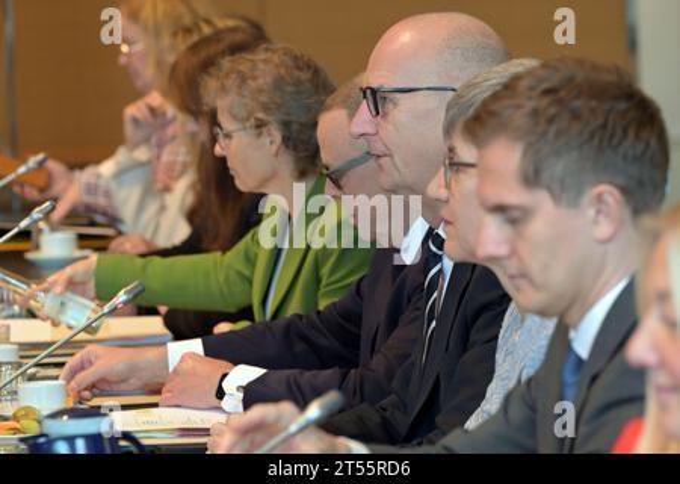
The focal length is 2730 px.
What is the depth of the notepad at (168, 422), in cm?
483.5
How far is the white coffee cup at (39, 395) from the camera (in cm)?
482.5
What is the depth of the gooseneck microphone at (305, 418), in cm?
287.7
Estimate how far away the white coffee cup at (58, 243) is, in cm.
910.1
